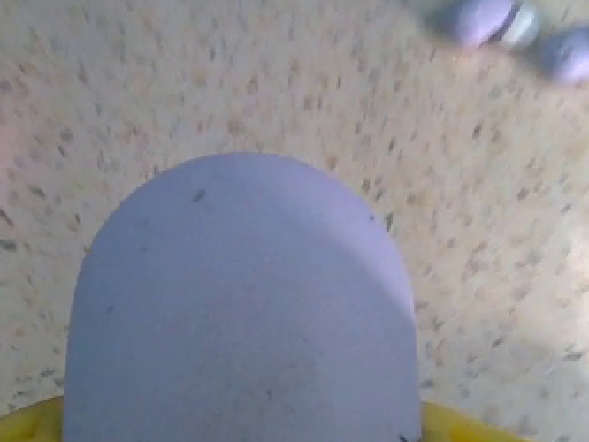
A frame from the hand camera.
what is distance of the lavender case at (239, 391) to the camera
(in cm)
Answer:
Somewhere near 7.2 centimeters.
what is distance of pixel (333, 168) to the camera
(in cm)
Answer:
Somewhere near 18.9 centimeters.
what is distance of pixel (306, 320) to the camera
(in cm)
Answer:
Somewhere near 7.5 centimeters.
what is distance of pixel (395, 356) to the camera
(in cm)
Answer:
Somewhere near 7.8 centimeters.
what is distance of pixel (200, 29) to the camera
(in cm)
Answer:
Somewhere near 20.1 centimeters.
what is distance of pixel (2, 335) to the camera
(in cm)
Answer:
Somewhere near 16.6 centimeters.
